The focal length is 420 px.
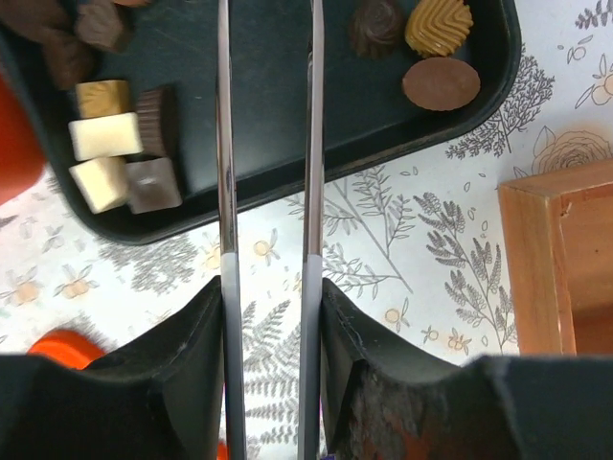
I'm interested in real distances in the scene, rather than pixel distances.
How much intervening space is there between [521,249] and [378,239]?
0.07 metres

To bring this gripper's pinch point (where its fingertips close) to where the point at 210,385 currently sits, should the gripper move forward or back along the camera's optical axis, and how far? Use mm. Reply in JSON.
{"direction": "back", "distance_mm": 48}

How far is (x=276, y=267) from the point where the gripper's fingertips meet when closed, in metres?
0.10

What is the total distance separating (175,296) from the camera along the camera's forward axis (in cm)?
25.1

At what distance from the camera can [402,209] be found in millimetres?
238

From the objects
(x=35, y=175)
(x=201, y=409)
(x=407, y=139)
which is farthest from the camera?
(x=35, y=175)

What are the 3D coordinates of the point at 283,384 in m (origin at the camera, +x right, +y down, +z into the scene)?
(-0.015, 0.099, 0.264)

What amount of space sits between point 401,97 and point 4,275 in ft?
0.87

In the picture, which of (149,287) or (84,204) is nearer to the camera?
(84,204)

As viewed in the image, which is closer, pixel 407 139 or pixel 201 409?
pixel 201 409

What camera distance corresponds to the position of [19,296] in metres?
0.25

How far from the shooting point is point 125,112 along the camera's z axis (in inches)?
8.55

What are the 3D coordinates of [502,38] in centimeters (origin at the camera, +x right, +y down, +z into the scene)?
(9.0, -8.8, 19.8)

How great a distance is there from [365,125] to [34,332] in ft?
0.81

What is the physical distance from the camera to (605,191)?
0.610 ft

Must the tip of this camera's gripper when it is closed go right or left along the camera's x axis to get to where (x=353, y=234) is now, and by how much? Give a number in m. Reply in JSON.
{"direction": "right", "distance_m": 0.039}

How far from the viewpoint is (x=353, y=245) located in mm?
243

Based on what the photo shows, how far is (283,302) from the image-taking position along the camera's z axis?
9.89 inches

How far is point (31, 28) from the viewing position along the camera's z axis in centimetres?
20.0

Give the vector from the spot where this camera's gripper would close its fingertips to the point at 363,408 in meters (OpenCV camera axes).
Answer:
(0.022, 0.009, -0.080)

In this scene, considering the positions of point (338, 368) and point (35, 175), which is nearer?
point (338, 368)

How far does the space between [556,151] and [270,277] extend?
0.17m

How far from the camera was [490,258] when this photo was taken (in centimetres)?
24.3

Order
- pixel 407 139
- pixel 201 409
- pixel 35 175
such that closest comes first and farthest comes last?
pixel 201 409 → pixel 407 139 → pixel 35 175

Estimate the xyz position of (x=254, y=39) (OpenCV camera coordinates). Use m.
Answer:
(-0.028, -0.101, 0.219)

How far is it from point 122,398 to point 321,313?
0.269ft

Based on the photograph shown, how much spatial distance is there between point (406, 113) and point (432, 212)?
5.6 cm
